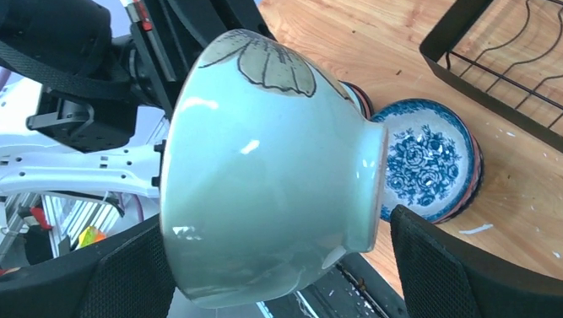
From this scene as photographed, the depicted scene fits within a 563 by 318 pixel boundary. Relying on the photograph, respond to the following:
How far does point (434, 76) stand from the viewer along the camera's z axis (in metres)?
0.44

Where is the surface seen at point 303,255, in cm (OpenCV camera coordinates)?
(0.7, 3.2, 12.0)

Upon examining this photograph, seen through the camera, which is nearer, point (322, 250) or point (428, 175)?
point (322, 250)

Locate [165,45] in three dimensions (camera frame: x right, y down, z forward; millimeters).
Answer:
(-61, -60, 196)

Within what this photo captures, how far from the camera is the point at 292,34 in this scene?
62.2cm

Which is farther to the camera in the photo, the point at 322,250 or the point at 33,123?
the point at 33,123

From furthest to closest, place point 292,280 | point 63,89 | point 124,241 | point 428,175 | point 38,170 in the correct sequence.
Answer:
point 38,170 > point 428,175 > point 63,89 > point 292,280 > point 124,241

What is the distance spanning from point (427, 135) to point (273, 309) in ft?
1.02

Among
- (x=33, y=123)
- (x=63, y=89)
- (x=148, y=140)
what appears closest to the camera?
(x=63, y=89)

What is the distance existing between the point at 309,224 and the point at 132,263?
53 millimetres

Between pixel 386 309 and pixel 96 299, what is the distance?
0.38 metres

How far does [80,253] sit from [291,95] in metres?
0.07

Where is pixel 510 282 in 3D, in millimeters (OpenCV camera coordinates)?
(46, 25, 69)

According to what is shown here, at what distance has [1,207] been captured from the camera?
1.22 meters

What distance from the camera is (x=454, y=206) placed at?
0.30m

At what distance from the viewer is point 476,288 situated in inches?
2.89

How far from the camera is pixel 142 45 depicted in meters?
0.20

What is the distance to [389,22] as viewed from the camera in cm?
50.1

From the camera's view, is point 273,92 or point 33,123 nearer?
point 273,92

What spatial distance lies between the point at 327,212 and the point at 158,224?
0.182ft

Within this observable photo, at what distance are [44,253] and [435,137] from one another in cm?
115.6

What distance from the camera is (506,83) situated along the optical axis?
1.248 ft

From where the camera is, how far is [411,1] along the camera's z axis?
0.49 m
